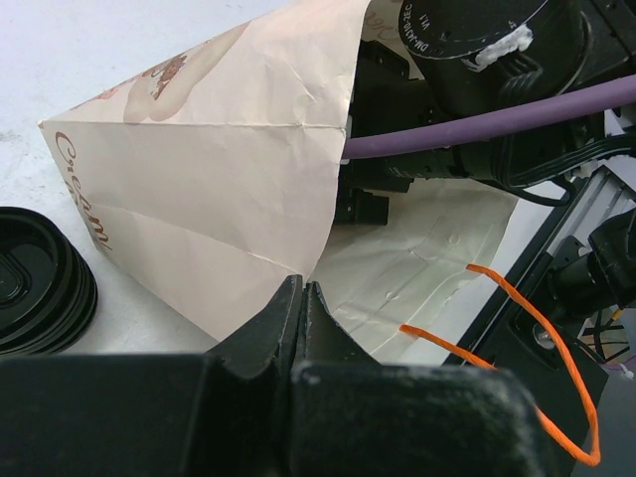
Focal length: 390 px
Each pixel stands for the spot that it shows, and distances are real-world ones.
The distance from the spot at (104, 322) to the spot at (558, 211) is 59.0cm.
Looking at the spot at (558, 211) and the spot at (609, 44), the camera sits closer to the spot at (609, 44).
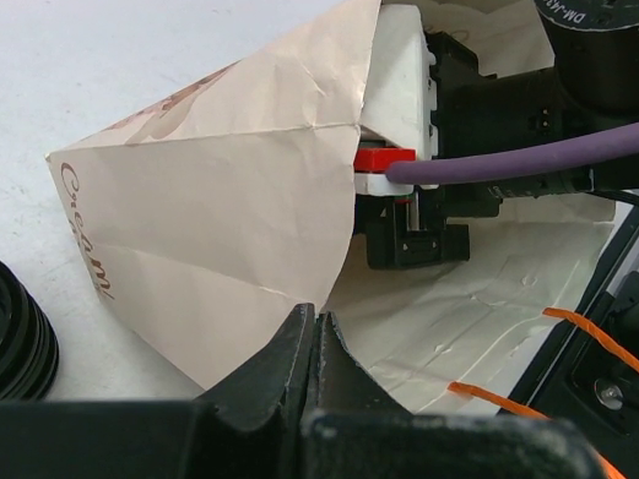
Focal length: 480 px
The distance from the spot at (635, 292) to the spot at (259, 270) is 50.6cm.
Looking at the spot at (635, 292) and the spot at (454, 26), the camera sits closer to the spot at (454, 26).
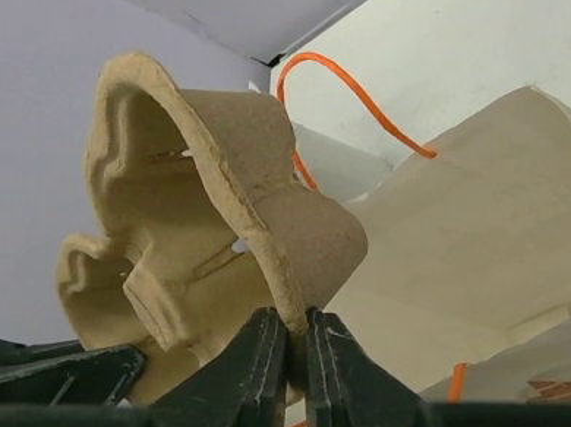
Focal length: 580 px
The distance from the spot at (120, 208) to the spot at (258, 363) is 11.9cm.
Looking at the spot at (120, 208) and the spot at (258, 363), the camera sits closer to the spot at (258, 363).
